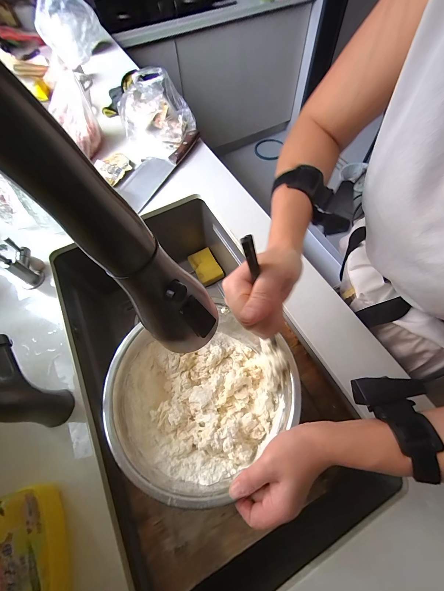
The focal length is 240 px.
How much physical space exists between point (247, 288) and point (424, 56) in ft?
0.712

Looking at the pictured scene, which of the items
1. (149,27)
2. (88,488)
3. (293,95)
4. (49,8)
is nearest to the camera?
(88,488)

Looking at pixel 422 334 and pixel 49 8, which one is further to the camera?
pixel 49 8

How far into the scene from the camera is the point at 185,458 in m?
0.321

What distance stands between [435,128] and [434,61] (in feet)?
0.150

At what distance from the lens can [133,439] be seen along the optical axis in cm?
32.2

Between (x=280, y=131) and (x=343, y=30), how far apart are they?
63.0 cm

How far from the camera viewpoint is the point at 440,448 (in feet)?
0.742

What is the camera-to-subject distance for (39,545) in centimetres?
25.2

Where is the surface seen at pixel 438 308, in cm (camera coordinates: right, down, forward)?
(19.4, 1.2, 22.0)

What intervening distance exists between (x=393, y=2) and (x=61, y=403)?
1.858ft

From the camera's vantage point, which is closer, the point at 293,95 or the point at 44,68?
the point at 44,68

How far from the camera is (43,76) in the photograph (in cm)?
82.6

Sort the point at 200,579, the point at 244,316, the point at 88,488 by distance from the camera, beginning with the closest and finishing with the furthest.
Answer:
the point at 244,316, the point at 200,579, the point at 88,488

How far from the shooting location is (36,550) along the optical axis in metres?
0.247

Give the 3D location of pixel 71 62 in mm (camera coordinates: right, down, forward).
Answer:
(-354, -547, 575)

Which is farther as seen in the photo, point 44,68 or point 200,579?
point 44,68

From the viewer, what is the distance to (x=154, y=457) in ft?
1.035

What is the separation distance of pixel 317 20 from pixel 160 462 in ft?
8.041

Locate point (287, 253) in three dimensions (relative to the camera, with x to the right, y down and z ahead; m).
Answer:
(0.061, -0.039, 0.227)

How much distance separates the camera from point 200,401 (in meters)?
0.352

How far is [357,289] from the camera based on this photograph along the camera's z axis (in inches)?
15.96

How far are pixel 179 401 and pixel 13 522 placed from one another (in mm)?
202
